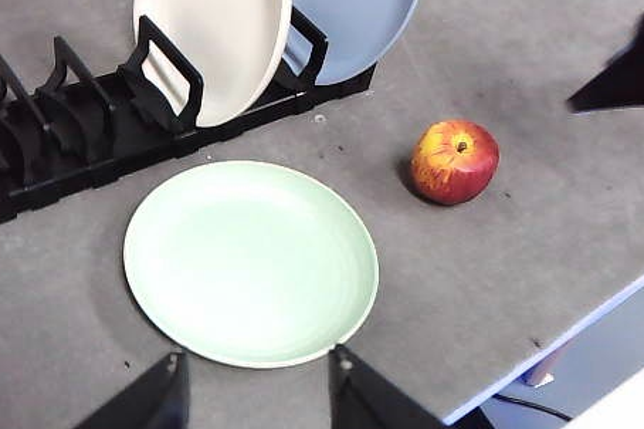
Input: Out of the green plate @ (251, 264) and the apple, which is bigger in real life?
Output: the green plate
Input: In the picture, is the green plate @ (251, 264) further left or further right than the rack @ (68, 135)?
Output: right
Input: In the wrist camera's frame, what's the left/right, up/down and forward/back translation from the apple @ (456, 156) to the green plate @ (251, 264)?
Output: 173 mm left, then 91 mm down, then 26 mm back
